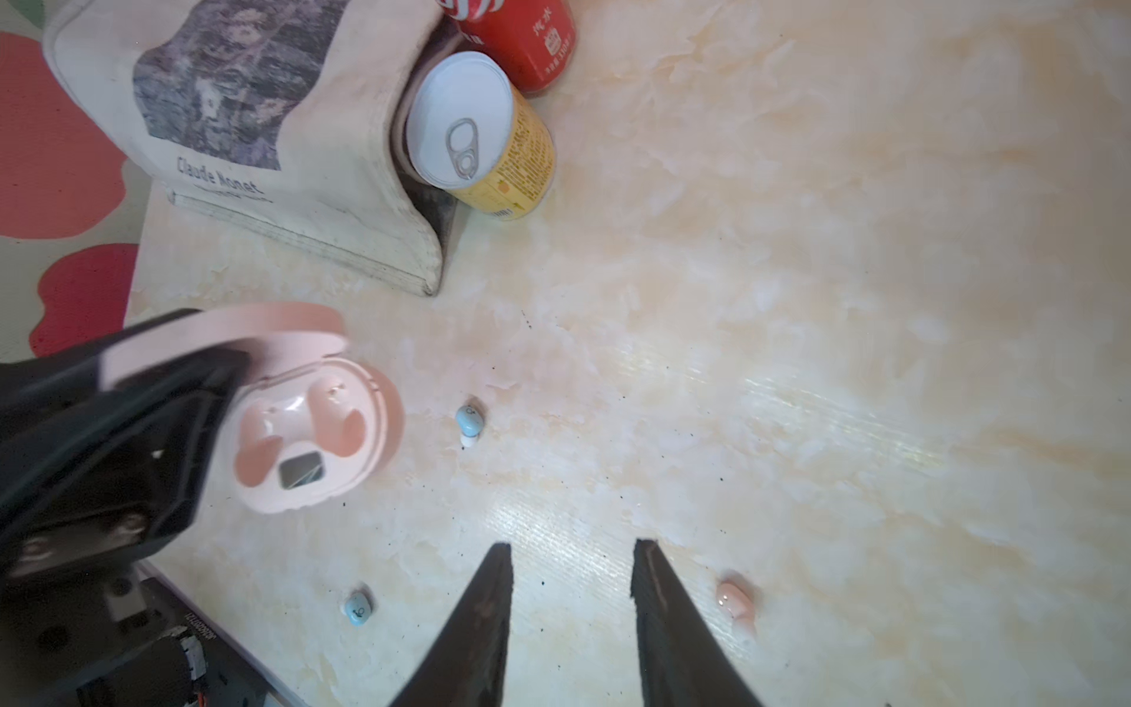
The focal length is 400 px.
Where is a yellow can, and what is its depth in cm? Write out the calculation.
Location: (477, 136)
Edge pixels: (428, 182), (528, 103)
Apparent size = √((528 − 428)² + (182 − 103)²) = 127 px
Physical size ≈ 7.3 cm
Distance = focal length × physical size ÷ apparent size = 400 × 7.3 ÷ 127 = 23.0 cm
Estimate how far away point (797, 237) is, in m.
0.225
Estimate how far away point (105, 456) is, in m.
0.100
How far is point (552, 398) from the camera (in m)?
0.272
